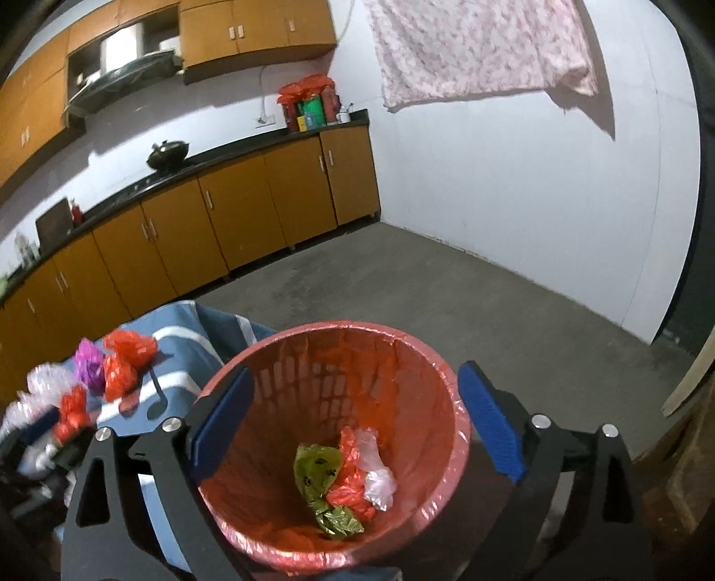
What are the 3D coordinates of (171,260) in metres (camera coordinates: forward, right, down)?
(1.353, -1.104, -0.180)

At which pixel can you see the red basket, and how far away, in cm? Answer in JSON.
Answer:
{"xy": [460, 425], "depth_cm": 19.0}

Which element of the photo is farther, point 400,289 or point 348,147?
point 348,147

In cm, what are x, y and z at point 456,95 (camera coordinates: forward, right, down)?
(98.6, 46.0, -91.0)

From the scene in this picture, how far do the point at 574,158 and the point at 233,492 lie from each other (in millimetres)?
1247

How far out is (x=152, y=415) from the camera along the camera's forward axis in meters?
0.227

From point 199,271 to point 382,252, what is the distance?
1.124 meters

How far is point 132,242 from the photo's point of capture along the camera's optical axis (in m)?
1.172

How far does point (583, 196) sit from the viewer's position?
0.725 m

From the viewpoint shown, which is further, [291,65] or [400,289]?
[291,65]

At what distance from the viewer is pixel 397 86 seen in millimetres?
1229

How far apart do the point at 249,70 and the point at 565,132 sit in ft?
6.952

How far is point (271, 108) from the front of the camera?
67.98 inches

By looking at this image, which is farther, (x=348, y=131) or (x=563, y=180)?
(x=348, y=131)

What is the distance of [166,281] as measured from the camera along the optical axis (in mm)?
1380

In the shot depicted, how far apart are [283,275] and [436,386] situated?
4.676ft

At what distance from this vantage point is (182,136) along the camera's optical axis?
1.474m

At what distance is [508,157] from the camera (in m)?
0.947
